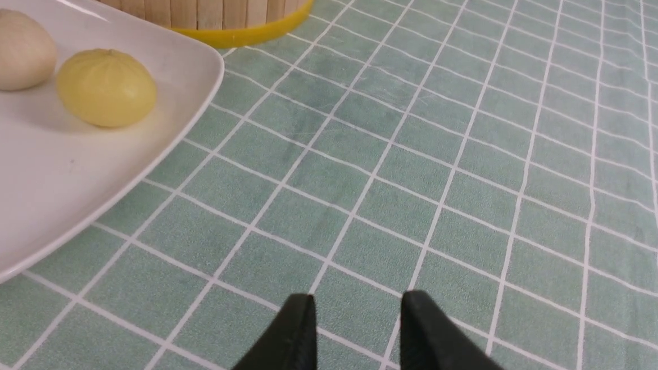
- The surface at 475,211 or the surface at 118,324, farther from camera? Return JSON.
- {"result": "surface at 475,211"}
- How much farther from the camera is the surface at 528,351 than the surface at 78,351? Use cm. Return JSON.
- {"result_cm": 4.0}
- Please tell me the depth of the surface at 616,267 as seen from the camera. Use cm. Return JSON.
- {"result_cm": 32.1}
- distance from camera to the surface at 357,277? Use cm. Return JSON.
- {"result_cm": 28.2}
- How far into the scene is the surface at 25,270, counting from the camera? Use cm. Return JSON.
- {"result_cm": 25.1}
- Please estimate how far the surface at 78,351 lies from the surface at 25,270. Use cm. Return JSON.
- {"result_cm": 5.3}
